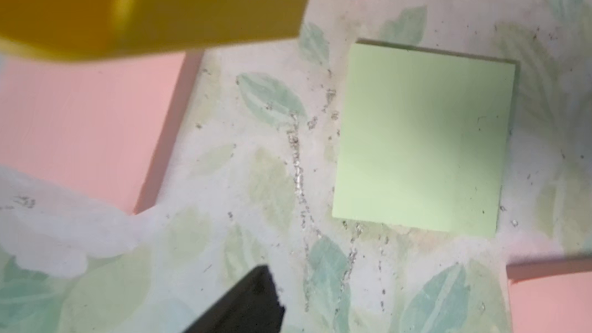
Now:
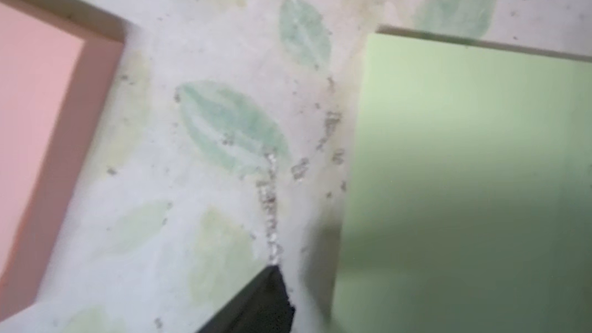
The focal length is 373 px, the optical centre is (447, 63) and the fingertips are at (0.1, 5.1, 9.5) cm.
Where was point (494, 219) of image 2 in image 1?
[424, 149]
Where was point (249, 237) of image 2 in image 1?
[283, 163]
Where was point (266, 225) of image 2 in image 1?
[293, 156]
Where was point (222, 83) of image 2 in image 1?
[264, 73]
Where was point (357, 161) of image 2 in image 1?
[345, 118]
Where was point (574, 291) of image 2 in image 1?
[469, 189]
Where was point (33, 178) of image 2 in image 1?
[160, 129]
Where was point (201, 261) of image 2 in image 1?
[254, 178]
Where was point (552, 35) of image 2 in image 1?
[459, 43]
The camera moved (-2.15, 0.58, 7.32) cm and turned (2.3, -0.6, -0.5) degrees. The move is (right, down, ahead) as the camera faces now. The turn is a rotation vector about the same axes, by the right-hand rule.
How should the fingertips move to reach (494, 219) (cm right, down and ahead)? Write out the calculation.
In image 1: (424, 149)
Lens distortion: small
Corrected for the turn = (424, 149) rotated by (-2.3, 0.6, 0.5) degrees = (427, 165)
Parallax in x = 427 - 494 = -67 px
Pixels from centre = 427 - 447 = -20 px
Depth = (focal length * move right - pixels from centre * move ahead) / parallax = (373 * (-2.15) - (-20) * 7.32) / (-67) = (-801.95 - (-146.4)) / (-67) = -655.55 / (-67) = 9.8 cm
Right of the camera ≈ 1.2 cm
Down from the camera ≈ 3.8 cm
Offset = (right, down, depth) - fingertips = (1.2, 3.8, 9.8) - (0.1, 5.1, 9.5) = (1.1, -1.3, 0.3) cm
If I closed now, would that point be between the fingertips? maybe
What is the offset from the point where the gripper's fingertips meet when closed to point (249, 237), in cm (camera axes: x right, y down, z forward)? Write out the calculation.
In image 1: (283, 163)
Lens distortion: small
Corrected for the turn = (283, 163) rotated by (-2.3, 0.6, 0.5) degrees = (285, 177)
Parallax in y = 177 - 237 = -60 px
Pixels from centre = 177 - 63 = 114 px
Depth = (focal length * move down - pixels from centre * move ahead) / parallax = (373 * 0.58 - 114 * 7.32) / (-60) = (216.34 - 834.48) / (-60) = -618.14 / (-60) = 10.3 cm
Right of the camera ≈ -5.5 cm
Down from the camera ≈ 4.5 cm
Offset = (right, down, depth) - fingertips = (-5.5, 4.5, 10.3) - (0.1, 5.1, 9.5) = (-5.6, -0.6, 0.8) cm
If I closed now, would that point be between the fingertips? no
